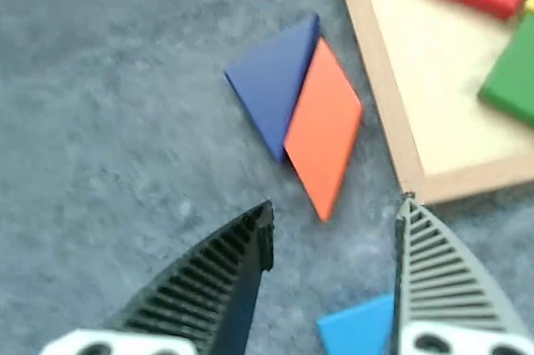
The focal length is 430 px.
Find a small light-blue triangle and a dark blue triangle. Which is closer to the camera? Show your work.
Small light-blue triangle: at (354, 333), depth ~ 14.9 cm
Dark blue triangle: at (266, 80), depth ~ 17.4 cm
Compare the depths: 14.9 < 17.4
Answer: small light-blue triangle
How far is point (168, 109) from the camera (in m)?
0.192
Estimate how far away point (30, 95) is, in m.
0.209
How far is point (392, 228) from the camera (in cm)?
16.1
